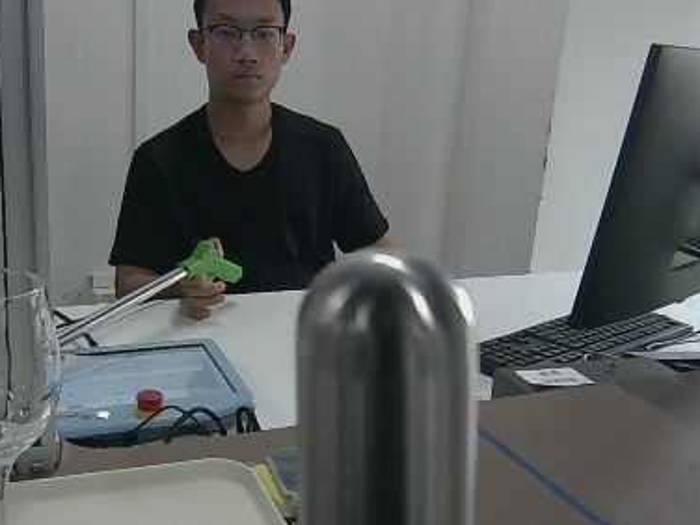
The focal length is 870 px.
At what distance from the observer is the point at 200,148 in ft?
5.523

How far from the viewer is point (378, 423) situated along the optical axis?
0.093 metres

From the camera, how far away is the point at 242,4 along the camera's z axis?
160.2cm

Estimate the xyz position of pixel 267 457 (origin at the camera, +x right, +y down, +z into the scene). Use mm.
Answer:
(-66, 155, 681)

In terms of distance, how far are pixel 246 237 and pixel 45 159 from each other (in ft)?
3.635

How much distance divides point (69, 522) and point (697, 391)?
2.153ft

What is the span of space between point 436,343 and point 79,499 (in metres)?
0.584

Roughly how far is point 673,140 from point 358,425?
0.950 metres

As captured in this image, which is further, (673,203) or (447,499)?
(673,203)

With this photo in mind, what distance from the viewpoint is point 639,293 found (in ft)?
3.450

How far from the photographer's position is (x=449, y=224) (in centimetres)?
270.7

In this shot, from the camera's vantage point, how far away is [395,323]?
94 millimetres

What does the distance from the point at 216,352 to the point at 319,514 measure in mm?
1029

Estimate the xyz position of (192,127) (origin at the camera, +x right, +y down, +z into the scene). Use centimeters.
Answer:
(-31.0, -26.5, 170.7)

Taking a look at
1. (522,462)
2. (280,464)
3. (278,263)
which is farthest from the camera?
(278,263)

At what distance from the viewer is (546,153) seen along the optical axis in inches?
93.50

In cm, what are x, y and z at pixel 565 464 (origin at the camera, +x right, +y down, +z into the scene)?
(18.3, 17.2, 73.8)

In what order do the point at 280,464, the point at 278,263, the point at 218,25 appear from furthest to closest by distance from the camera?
the point at 278,263
the point at 218,25
the point at 280,464

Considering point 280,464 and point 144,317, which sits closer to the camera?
point 280,464

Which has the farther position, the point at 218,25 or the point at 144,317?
the point at 218,25

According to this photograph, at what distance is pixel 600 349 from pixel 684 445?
1.645 feet

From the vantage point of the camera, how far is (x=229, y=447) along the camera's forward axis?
715 millimetres

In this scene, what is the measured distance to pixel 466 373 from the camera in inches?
3.87
